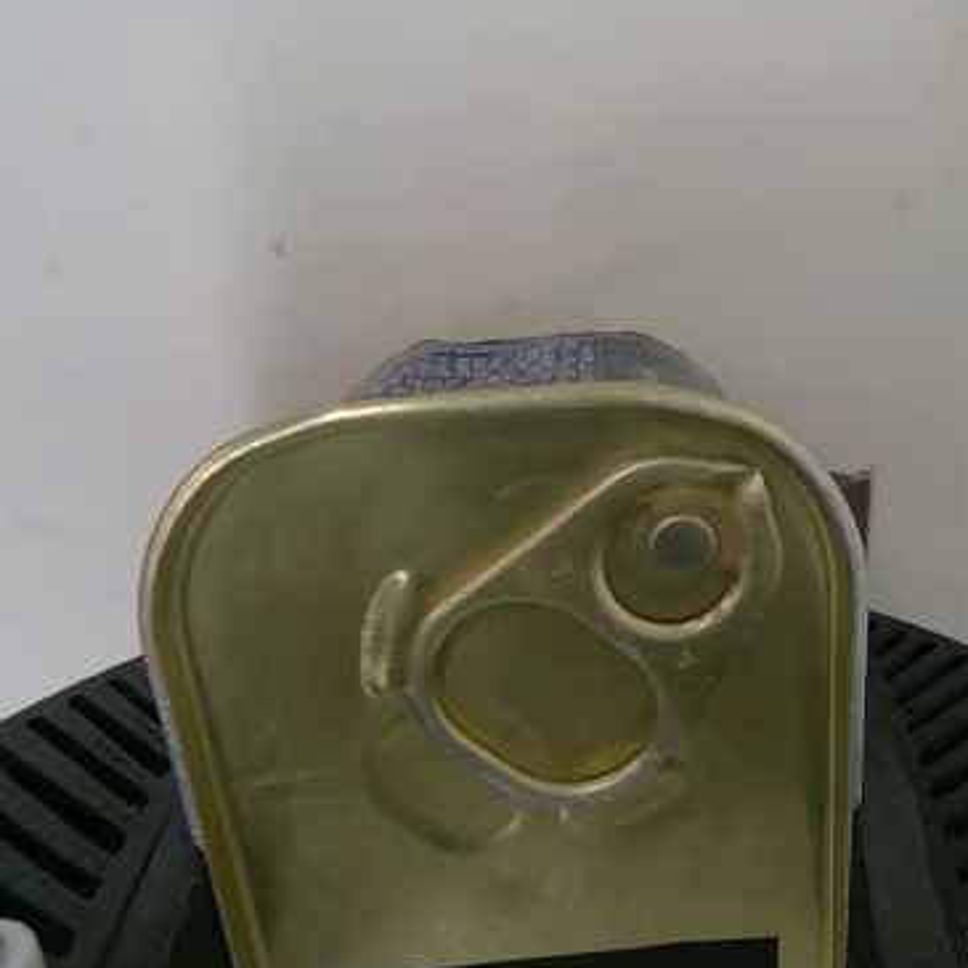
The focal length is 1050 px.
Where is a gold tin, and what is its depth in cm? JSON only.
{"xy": [584, 863], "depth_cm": 8.6}
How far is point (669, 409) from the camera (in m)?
0.08
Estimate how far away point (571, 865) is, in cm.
8.6
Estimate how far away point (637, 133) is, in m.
0.12
